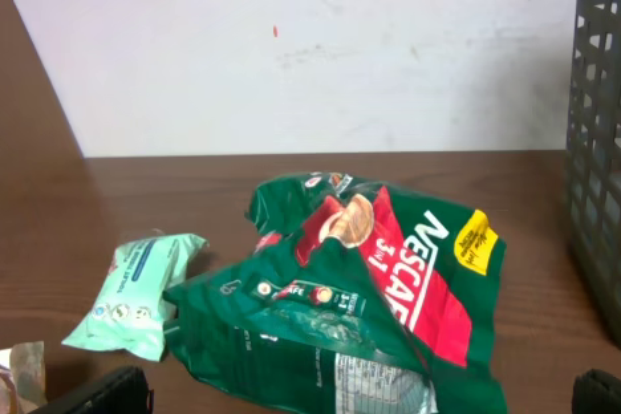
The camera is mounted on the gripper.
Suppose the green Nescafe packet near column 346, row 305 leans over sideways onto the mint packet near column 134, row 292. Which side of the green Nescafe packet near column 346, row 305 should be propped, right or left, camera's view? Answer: left
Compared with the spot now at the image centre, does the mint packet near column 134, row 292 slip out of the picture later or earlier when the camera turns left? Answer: later
